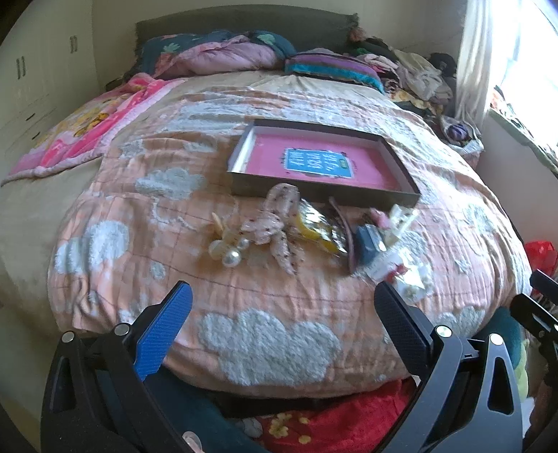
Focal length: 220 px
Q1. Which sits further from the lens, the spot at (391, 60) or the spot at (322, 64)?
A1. the spot at (391, 60)

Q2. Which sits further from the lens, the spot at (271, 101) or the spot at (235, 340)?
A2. the spot at (271, 101)

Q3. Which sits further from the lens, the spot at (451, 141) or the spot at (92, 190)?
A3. the spot at (451, 141)

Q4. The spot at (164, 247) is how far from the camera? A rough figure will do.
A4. 25 cm

